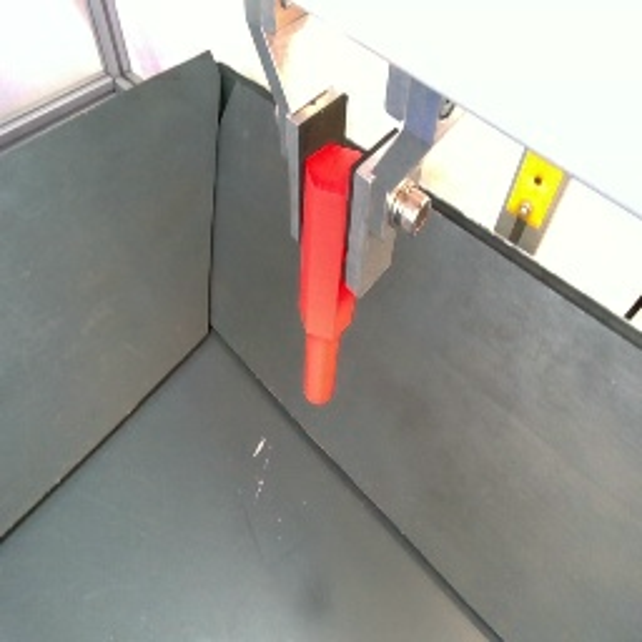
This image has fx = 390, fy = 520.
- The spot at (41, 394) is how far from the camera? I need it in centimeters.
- Looks like 35.1 centimeters.
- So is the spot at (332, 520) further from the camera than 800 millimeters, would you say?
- No.
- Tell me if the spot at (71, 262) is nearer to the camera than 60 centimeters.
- Yes.
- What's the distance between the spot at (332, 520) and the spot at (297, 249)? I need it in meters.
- They're about 0.196 meters apart.
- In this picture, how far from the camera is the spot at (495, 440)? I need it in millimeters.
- Close to 310 millimeters.
